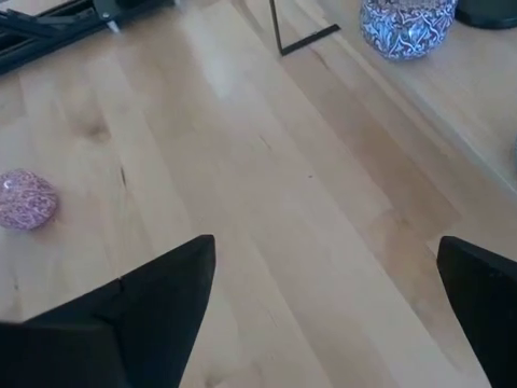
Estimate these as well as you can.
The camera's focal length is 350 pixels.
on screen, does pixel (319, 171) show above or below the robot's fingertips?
Above
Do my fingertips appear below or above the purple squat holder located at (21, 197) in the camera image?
Below
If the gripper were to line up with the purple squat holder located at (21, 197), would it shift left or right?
left
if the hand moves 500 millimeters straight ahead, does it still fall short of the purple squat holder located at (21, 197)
No
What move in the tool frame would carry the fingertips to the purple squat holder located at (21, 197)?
Left by 301 millimeters; down by 76 millimeters; forward by 242 millimeters
